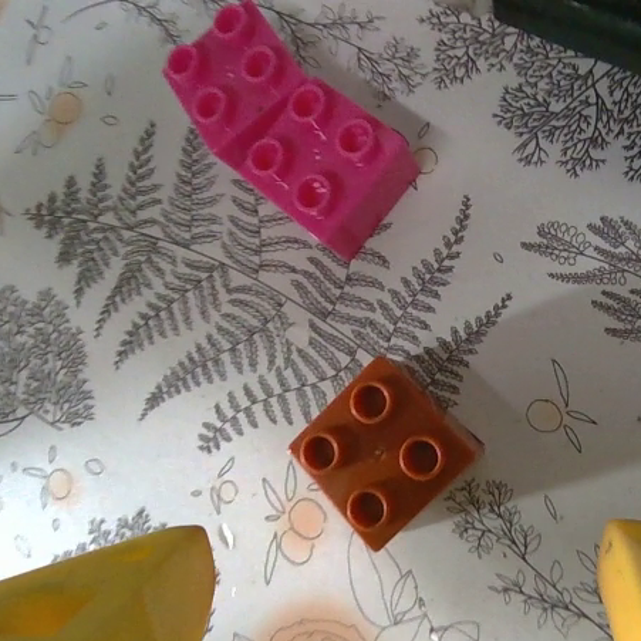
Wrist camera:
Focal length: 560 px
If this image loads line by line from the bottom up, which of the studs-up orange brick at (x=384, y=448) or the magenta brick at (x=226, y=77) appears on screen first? the studs-up orange brick
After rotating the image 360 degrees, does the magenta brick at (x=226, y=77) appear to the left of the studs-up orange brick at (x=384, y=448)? yes
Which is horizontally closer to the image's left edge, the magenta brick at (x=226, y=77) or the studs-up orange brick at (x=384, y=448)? the magenta brick
